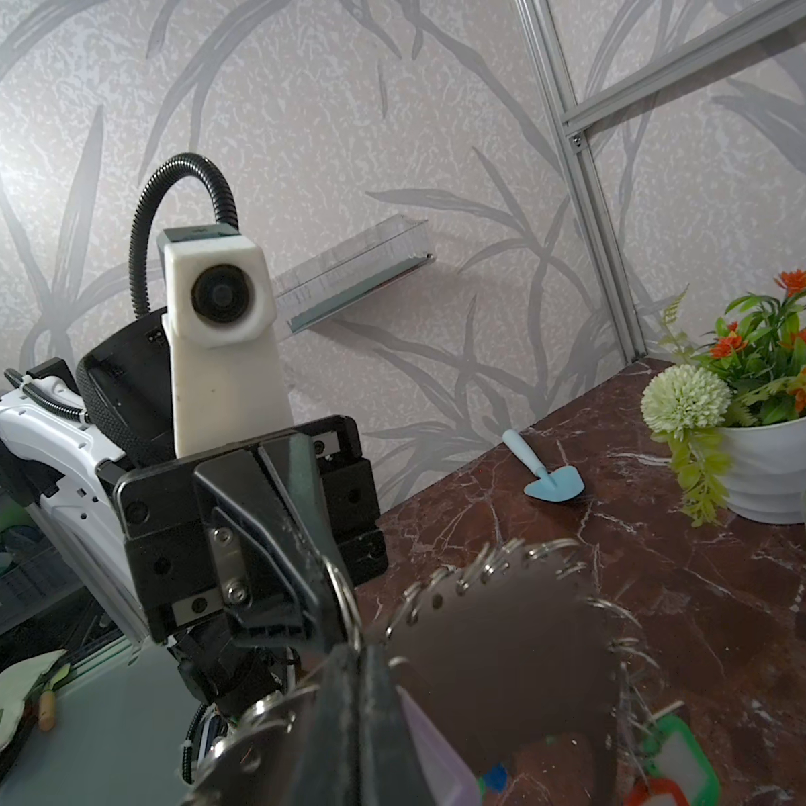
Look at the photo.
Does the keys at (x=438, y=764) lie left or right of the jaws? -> Right.
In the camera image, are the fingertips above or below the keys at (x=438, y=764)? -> Above.
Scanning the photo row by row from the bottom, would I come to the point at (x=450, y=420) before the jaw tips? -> No.
